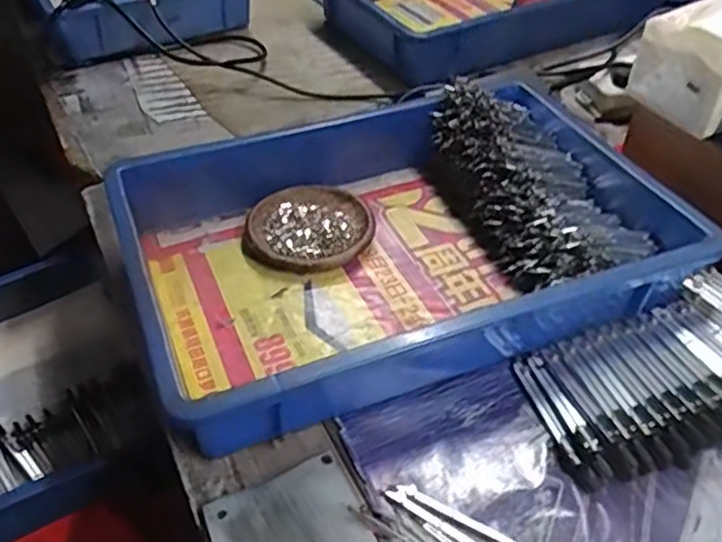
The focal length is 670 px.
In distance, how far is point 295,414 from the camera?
17.60 inches

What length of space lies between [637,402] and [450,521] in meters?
0.157

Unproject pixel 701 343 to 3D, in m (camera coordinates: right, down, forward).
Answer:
(0.256, 0.055, 0.516)

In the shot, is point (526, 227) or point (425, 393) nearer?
point (425, 393)

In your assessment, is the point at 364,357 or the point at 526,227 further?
the point at 526,227

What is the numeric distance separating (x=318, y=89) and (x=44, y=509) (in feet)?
1.852

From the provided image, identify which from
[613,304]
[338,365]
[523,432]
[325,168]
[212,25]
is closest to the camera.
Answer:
[338,365]

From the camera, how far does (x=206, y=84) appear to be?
2.624 feet

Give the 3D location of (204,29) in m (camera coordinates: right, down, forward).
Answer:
(-0.214, -0.329, 0.900)

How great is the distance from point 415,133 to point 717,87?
267mm

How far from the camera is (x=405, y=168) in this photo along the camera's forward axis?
2.254 feet

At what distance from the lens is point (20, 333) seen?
71.7 cm

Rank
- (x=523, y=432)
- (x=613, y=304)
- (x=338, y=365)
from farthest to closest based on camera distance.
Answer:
(x=613, y=304)
(x=523, y=432)
(x=338, y=365)

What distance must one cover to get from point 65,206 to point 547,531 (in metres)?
1.291

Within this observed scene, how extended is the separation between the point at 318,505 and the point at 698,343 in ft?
1.018

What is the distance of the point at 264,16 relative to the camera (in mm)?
1007

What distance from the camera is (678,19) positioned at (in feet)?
1.835

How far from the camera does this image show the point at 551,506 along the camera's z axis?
0.439 metres

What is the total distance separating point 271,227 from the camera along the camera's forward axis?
1.982ft

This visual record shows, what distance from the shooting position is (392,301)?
0.558 metres

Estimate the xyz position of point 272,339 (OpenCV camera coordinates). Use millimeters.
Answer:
(-69, 54, 521)

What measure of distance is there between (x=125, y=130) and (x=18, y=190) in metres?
0.788

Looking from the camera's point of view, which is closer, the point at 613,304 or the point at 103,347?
the point at 613,304
